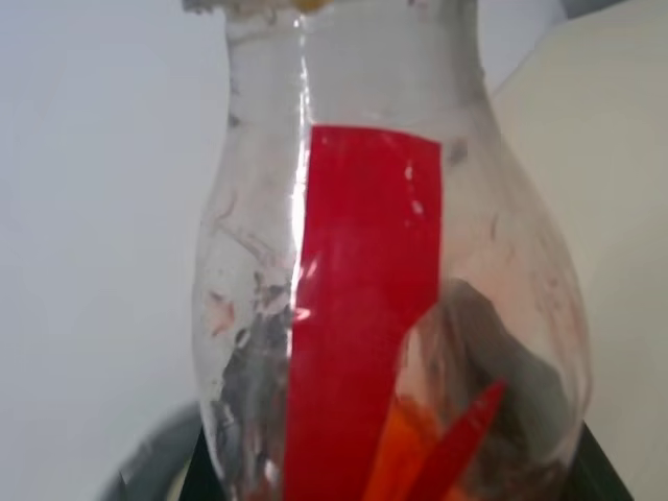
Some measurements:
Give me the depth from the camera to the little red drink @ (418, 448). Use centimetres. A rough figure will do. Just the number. 5
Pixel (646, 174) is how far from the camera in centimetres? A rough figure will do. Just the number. 34
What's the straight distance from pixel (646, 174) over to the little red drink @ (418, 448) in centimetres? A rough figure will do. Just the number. 40
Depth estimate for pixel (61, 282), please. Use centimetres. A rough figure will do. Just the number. 39
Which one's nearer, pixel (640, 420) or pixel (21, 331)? pixel (640, 420)
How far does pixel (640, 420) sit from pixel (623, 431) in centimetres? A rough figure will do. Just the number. 1
